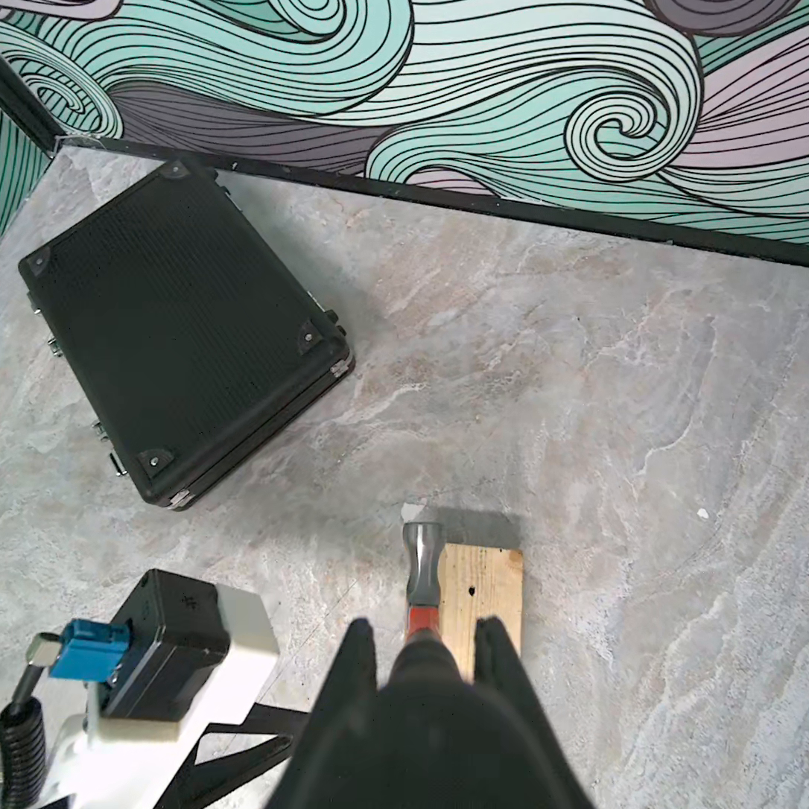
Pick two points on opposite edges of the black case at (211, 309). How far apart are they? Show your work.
Actual size ≈ 20.5 cm
Edge pixels: (86, 394), (281, 263)
Size in pixels = sqrt((281 - 86)^2 + (394 - 263)^2) = 235 px
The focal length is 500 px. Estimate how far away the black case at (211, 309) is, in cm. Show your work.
Depth = focal length * actual size / size in pixels = 500 * 20.5 / 235 = 43.6 cm
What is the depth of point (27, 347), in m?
0.54
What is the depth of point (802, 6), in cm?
36.1
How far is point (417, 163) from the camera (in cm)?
58.3
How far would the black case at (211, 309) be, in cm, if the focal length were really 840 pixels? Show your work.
Depth = focal length * actual size / size in pixels = 840 * 20.5 / 235 = 73.3 cm
